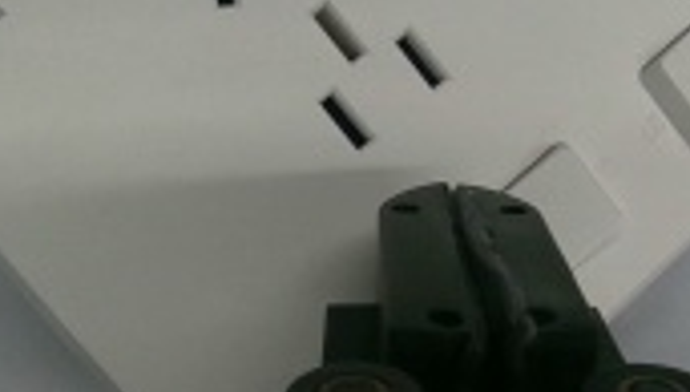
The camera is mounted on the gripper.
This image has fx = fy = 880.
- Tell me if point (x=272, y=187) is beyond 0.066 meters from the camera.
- Yep
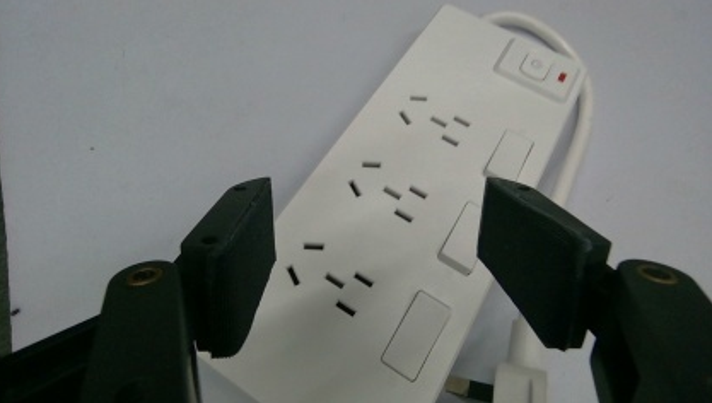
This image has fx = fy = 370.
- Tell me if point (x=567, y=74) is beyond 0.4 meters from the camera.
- Nope
